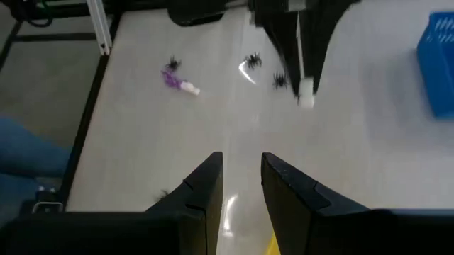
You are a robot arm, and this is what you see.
Is my end effector aligned on the small black spider seen at x=252, y=59 inside 3 cm? Reply YES or NO. NO
How close are the fingertips to the blue basket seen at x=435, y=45, distance-wise? Reply in plain English. Straight-line range from the fingertips to the blue basket: 36.3 cm.
Moving forward 67 cm along where it's aimed, does the hand stay short of the small black spider seen at x=252, y=59? Reply YES or NO. NO
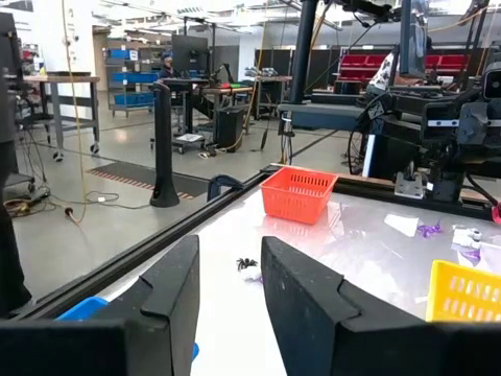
How close are the fingertips to the yellow basket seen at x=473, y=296, distance-wise? Reply in plain English. Straight-line range from the fingertips to the yellow basket: 38.5 cm.
Moving forward 60 cm along where it's aimed, does the hand stay short of the black toy spider? Reply YES or NO. NO
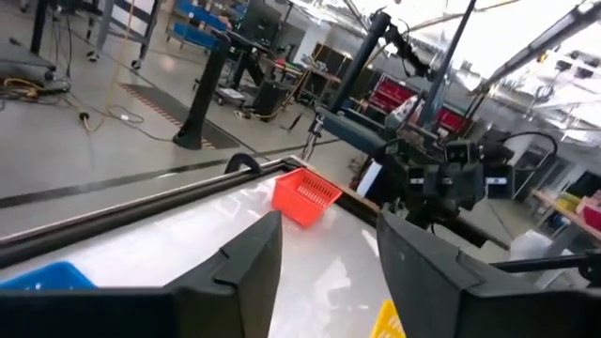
How close are the fingertips to the blue basket seen at x=59, y=276, distance-wise? Reply in plain English. Straight-line range from the fingertips to the blue basket seen at x=59, y=276: 24.5 cm.
